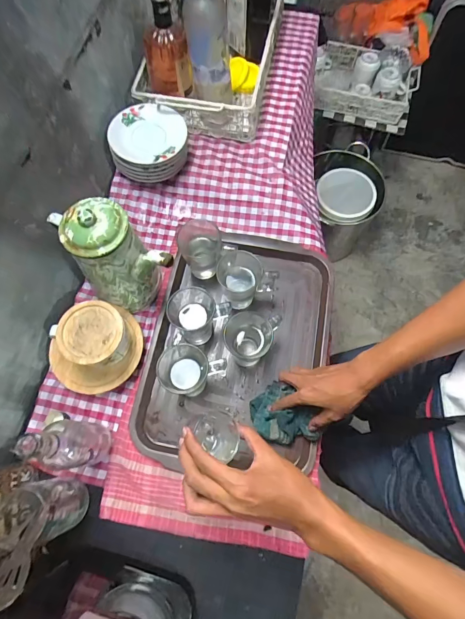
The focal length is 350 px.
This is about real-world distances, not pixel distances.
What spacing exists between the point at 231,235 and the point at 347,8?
4.001 ft

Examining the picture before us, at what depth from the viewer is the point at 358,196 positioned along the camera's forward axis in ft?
4.202

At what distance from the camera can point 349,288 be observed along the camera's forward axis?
57.70 inches

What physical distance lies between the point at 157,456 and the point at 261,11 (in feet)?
2.907

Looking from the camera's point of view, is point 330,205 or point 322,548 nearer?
point 322,548

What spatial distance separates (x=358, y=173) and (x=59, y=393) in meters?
1.217

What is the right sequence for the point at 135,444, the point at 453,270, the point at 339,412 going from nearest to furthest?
1. the point at 339,412
2. the point at 135,444
3. the point at 453,270

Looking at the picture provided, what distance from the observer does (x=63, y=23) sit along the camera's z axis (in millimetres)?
503

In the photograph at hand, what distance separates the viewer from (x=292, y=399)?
1.714 feet

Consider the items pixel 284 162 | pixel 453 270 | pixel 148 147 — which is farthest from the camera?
pixel 453 270

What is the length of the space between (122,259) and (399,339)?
0.396 metres

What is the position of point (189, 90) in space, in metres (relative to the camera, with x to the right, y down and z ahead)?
(-0.092, -0.468, 0.736)

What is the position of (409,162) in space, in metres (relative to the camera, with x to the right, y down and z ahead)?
(0.874, -0.730, 1.712)

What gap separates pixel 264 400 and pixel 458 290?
0.328 m

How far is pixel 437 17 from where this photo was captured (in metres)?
1.229

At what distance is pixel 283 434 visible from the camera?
0.546 meters

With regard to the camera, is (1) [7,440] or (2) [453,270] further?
(2) [453,270]

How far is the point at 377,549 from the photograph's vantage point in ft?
1.020

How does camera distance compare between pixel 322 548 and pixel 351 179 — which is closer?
pixel 322 548

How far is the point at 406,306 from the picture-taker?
1.433 meters

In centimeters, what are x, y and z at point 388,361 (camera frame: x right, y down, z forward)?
(19.5, 6.4, 43.0)

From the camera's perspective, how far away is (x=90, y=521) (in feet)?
1.747

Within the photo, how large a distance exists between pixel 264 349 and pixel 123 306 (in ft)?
0.882
